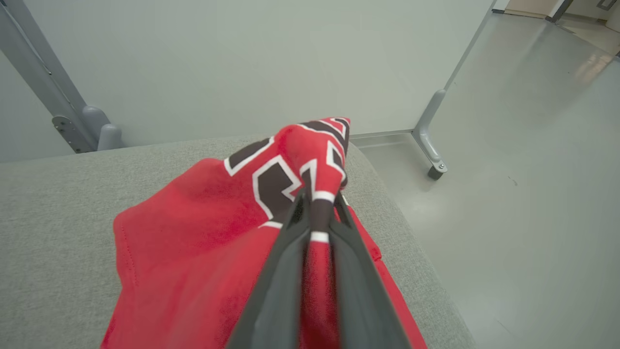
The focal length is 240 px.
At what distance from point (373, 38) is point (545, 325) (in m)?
0.789

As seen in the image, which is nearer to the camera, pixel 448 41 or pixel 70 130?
pixel 70 130

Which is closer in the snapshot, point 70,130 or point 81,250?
point 81,250

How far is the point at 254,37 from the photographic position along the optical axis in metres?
0.511

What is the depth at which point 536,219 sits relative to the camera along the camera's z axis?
69.9 cm

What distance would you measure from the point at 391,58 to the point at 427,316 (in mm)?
634

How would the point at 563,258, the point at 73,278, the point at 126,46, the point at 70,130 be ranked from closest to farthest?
the point at 73,278 < the point at 126,46 < the point at 70,130 < the point at 563,258

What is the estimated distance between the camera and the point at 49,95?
1.535ft

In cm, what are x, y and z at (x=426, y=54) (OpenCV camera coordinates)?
(33.2, -33.2, 66.3)

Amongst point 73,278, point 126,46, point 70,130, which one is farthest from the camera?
point 70,130

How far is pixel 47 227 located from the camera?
206 millimetres

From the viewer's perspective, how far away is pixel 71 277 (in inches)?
7.21

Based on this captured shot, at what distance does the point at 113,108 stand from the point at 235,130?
0.922 feet

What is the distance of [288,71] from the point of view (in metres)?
0.593

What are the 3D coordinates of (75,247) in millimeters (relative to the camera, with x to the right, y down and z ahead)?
(-202, 66, 199)

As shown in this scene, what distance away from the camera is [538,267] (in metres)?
0.598

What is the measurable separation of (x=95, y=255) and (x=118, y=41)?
0.446 m

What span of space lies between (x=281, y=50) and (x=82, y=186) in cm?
46.1

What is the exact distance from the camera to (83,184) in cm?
24.3

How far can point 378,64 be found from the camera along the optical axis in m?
0.649

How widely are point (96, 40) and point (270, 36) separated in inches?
13.10

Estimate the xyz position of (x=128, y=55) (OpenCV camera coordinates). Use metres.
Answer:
(-0.361, -0.234, 0.468)

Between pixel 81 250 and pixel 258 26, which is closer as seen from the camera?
pixel 81 250
